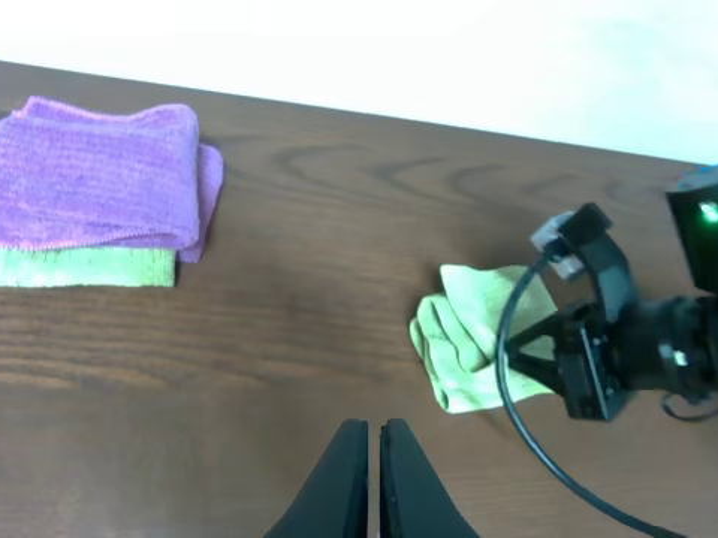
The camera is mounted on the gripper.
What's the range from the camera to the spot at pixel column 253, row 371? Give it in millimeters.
The z-distance from the camera to the spot at pixel column 253, row 371 is 391 mm.
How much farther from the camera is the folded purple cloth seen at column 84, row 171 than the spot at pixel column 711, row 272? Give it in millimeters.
Compared with the spot at pixel column 711, row 272, the folded purple cloth seen at column 84, row 171 is farther from the lens by 99 mm.
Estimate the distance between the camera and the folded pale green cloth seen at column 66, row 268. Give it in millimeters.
The distance between the lens and the folded pale green cloth seen at column 66, row 268 is 360 mm.
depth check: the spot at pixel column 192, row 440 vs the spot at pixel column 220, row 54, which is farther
Of the spot at pixel column 192, row 440 and the spot at pixel column 220, row 54, the more distant from the viewpoint is the spot at pixel column 220, row 54.
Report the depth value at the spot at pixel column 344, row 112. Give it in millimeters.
The spot at pixel column 344, row 112 lies at roughly 598 mm from the camera.
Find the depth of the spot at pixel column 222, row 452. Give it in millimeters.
The range from the camera to the spot at pixel column 222, row 452 is 352 mm.
